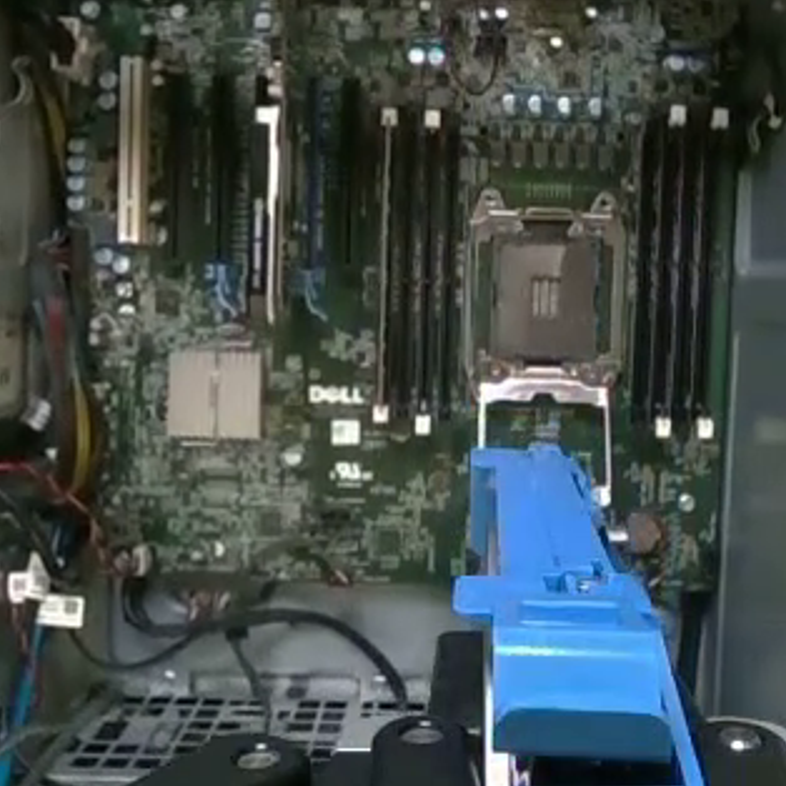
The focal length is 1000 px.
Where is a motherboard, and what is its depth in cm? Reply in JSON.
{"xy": [401, 229], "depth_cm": 48.2}
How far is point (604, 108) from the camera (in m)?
0.48
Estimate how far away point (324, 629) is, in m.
0.51
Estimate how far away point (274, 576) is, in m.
0.50
